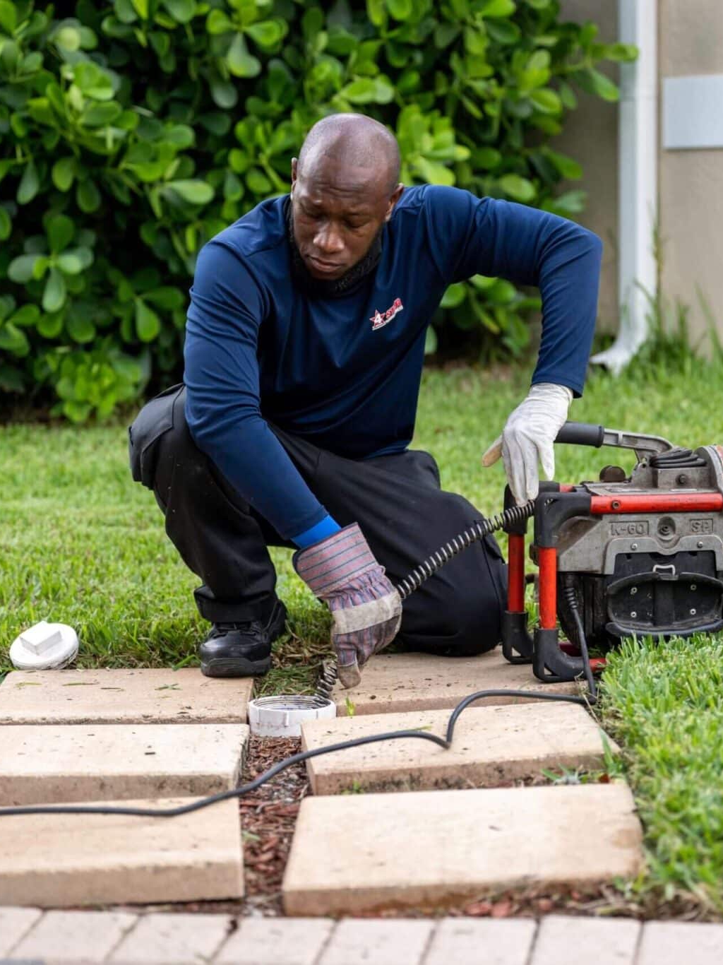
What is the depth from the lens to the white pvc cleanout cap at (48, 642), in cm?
356.4
